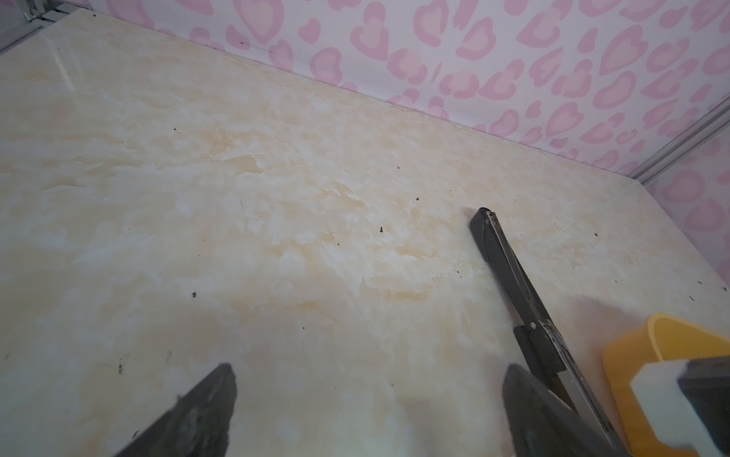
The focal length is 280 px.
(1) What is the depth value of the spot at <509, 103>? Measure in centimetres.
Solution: Its depth is about 55.0cm.
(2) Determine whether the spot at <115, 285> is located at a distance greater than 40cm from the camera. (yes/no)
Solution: no
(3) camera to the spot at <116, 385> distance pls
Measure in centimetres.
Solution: Looks like 18.4cm.
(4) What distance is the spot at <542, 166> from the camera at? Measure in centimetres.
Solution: Maybe 54.8cm.
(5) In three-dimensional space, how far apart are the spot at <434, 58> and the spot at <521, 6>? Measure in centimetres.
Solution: My estimate is 14.4cm.
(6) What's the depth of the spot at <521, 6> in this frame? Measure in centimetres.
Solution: 43.2cm.
